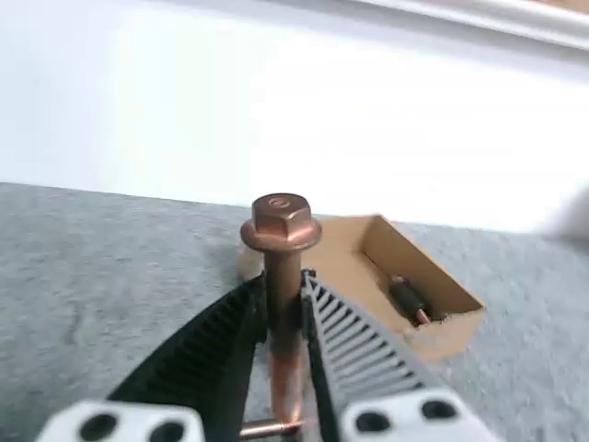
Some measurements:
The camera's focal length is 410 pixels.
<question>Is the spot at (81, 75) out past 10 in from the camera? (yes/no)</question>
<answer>Yes.</answer>
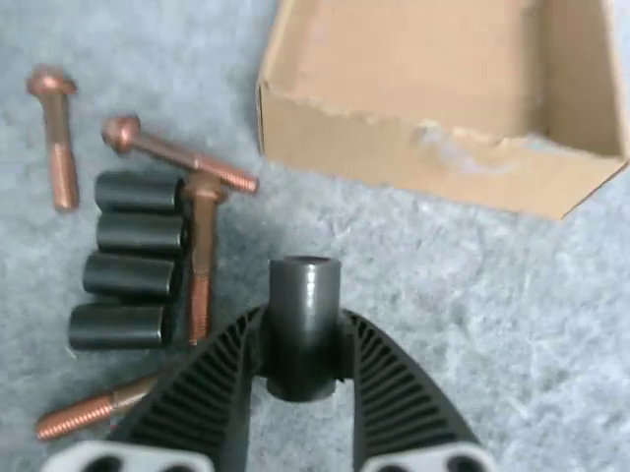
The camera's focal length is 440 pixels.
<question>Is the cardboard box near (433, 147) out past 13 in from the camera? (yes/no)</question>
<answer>No.</answer>
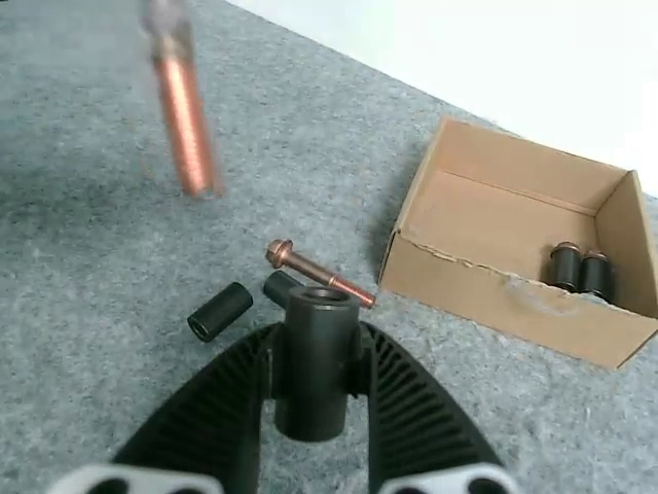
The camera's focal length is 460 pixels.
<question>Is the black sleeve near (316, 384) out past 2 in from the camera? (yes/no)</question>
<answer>Yes.</answer>
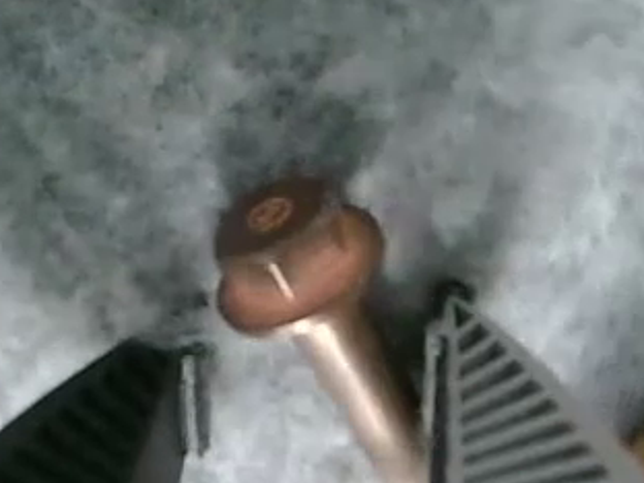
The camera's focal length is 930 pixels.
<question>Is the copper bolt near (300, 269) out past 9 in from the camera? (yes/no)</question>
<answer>No.</answer>
